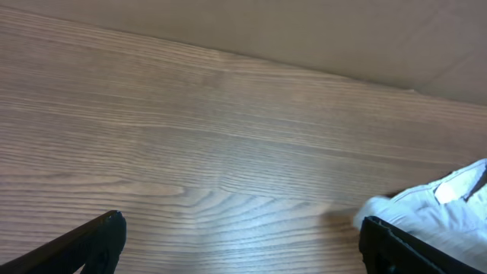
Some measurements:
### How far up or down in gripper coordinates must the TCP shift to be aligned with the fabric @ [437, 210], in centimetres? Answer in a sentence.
The TCP, moving up or down in the end effector's frame to center on the fabric @ [437, 210], needs to go 21 centimetres down.

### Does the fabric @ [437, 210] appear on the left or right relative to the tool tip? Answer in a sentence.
In the photo, the fabric @ [437, 210] is found to the right of the gripper.

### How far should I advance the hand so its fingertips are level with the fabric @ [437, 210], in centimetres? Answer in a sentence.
To be level with the fabric @ [437, 210], the gripper must still advance 24 centimetres.

